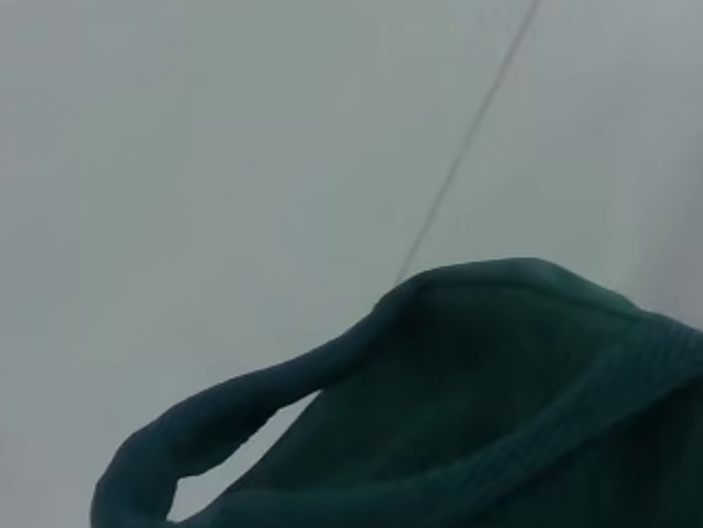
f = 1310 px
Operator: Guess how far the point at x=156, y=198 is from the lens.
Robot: Close to 462 mm.
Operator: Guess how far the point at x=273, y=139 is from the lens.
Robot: Close to 495 mm.
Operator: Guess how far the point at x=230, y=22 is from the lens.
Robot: Close to 452 mm.
